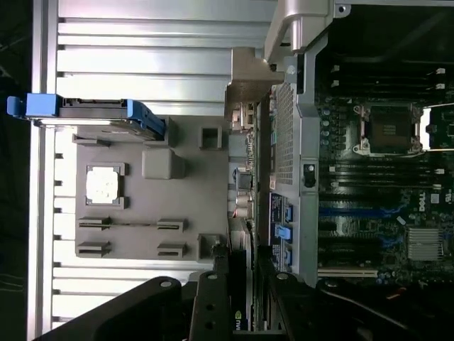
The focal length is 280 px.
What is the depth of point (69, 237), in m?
0.413
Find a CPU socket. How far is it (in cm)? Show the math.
Pixel: (390, 126)
Endpoints: (361, 129), (419, 130)
Apparent span = sqrt((419 - 361)^2 + (130 - 129)^2) = 58 px
True span ≈ 8.0 cm
Depth = focal length * true span / apparent span = 280 * 8.0 / 58 = 38.6 cm
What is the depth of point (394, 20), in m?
0.270
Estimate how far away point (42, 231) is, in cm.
41.6
